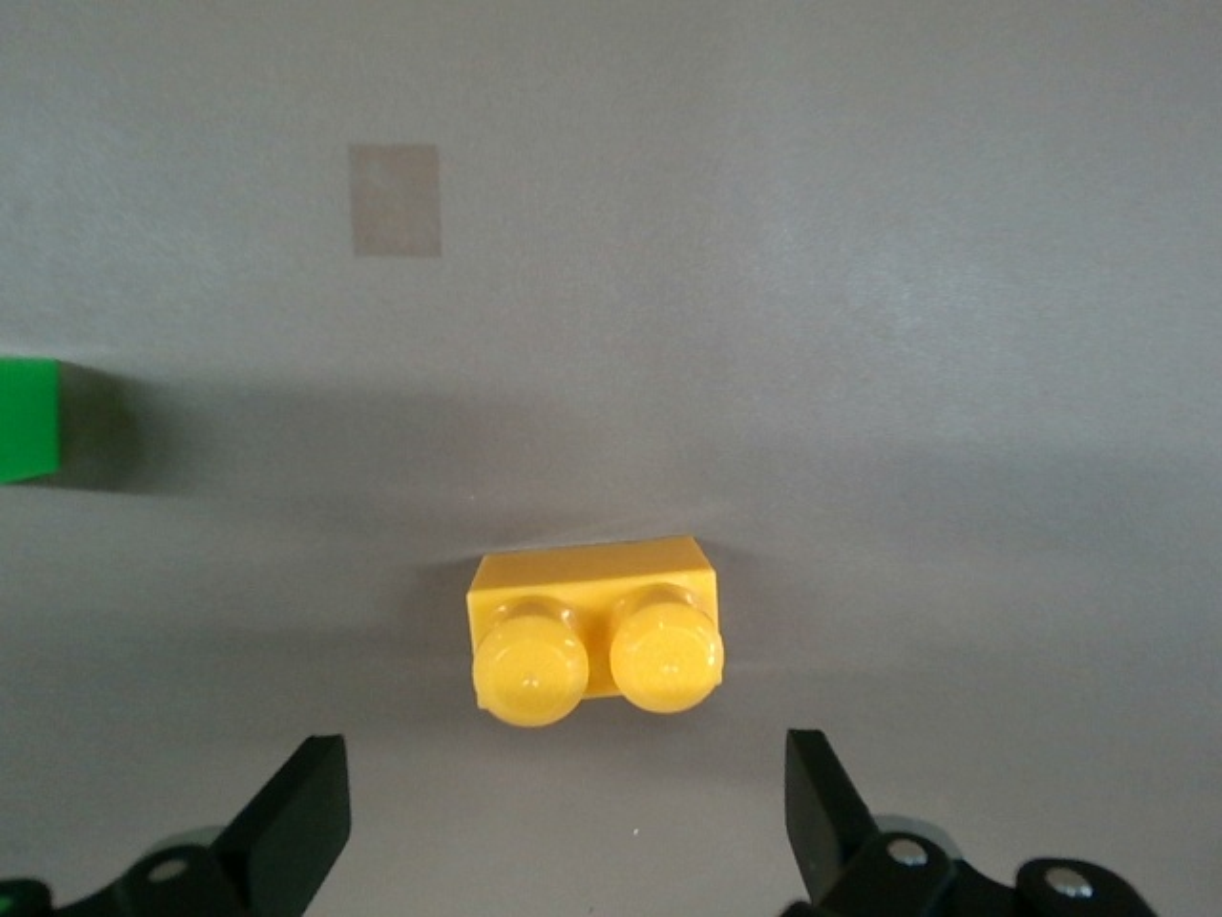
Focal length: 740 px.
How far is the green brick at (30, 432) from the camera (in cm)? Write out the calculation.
Actual span ≈ 3.1 cm
Edge pixels: (30, 360), (30, 480)
Span in pixels = 480 - 360 = 120 px
Distance from the camera = focal length × actual span / span in pixels = 740 × 3.1 / 120 = 19.1 cm
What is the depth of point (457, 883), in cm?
22.8
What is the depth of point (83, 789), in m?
0.212
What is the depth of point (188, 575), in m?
0.207
